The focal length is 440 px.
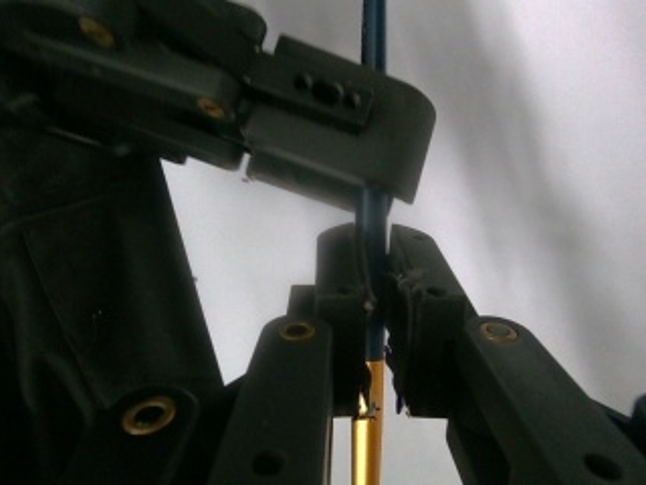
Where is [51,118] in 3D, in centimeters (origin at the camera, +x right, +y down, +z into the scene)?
(-7.5, -3.4, 12.1)

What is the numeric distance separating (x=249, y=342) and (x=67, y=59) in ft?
0.554

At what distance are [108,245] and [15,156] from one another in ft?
0.198

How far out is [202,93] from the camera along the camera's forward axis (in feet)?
0.288

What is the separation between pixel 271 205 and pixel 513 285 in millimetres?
118

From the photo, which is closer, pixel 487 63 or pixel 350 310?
pixel 350 310

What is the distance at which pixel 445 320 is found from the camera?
7.4 cm

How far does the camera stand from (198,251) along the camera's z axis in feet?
0.787

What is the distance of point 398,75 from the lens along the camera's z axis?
19.4 cm

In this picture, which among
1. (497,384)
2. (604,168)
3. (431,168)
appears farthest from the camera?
(431,168)

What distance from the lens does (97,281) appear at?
8.92 inches

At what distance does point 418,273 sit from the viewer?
0.081 meters

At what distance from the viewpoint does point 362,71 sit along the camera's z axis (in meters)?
0.082

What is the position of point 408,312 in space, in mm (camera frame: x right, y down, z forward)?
(15, 12, 75)

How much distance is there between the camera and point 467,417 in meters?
0.072

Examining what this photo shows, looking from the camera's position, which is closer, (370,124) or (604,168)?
(370,124)

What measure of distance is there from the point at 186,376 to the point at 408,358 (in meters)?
0.186
